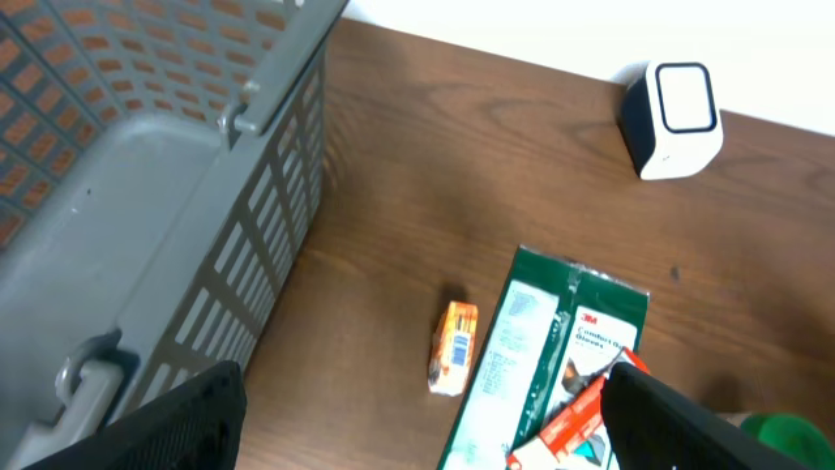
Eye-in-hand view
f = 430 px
Suppose the left side of the image were blacked out. Would the part of the green-lidded container at (784, 431) be hidden? No.
Trimming one side off the image so that the part of the green-lidded container at (784, 431) is cut out, which side goes, the right or left? Right.
